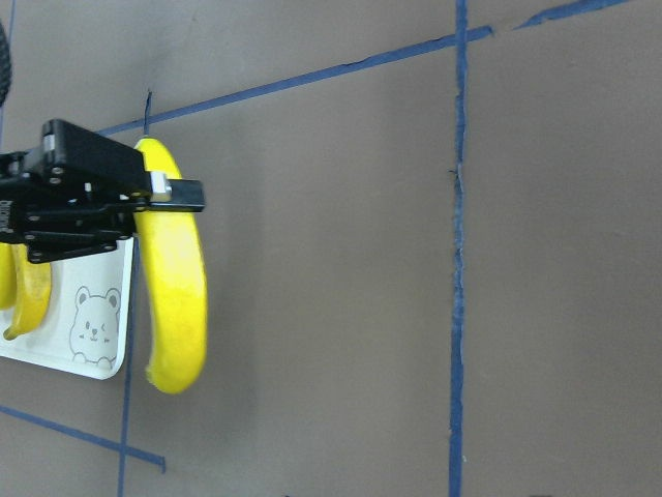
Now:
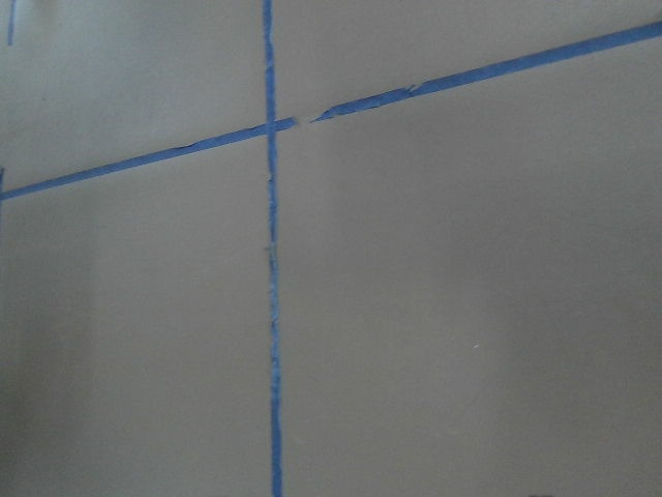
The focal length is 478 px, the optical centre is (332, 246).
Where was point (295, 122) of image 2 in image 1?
[492, 30]
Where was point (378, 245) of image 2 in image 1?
[597, 167]
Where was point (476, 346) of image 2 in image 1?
out of view
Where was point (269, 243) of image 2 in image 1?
[455, 165]
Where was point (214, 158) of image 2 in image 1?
[390, 74]
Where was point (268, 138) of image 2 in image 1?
[457, 49]
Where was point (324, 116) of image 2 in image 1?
[531, 22]
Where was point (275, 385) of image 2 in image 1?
[457, 316]
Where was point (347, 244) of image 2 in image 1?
[555, 166]
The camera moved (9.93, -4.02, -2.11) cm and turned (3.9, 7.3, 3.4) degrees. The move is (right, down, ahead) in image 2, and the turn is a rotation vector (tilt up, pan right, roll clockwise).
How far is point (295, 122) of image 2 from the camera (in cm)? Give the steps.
Same point in image 1: (492, 30)
Lens distortion: small
Without the rotation = (492, 30) rotated by (-3.9, -7.3, -3.4) degrees = (412, 67)
Disparity in x = 412 - 295 = 117 px
Pixels from centre = 412 - 332 = 80 px
Depth = (focal length * move right - pixels from centre * move ahead) / disparity = (478 * 9.93 - 80 * (-2.11)) / 117 = (4746.54 - (-168.8)) / 117 = 4915.34 / 117 = 42.0 cm
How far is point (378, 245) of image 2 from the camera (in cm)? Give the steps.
Same point in image 1: (597, 167)
Lens distortion: small
Without the rotation = (597, 167) rotated by (-3.9, -7.3, -3.4) degrees = (516, 191)
Disparity in x = 516 - 378 = 138 px
Pixels from centre = 516 - 332 = 184 px
Depth = (focal length * move right - pixels from centre * move ahead) / disparity = (478 * 9.93 - 184 * (-2.11)) / 138 = (4746.54 - (-388.24)) / 138 = 5134.78 / 138 = 37.2 cm
